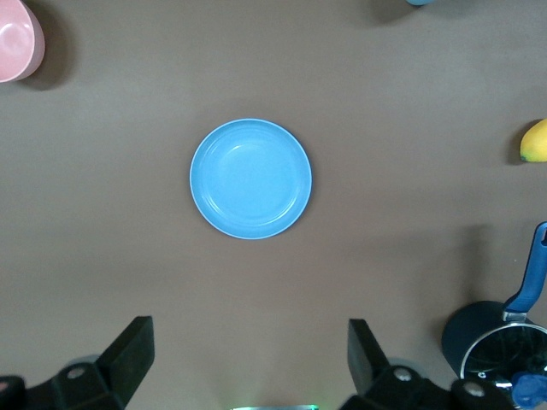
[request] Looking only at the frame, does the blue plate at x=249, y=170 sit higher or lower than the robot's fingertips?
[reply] Higher
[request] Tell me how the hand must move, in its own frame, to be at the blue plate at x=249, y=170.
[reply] 2.8 centimeters to the left / 7.4 centimeters up / 40.2 centimeters forward
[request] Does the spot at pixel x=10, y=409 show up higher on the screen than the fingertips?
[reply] No
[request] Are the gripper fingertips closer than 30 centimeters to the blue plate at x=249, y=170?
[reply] No
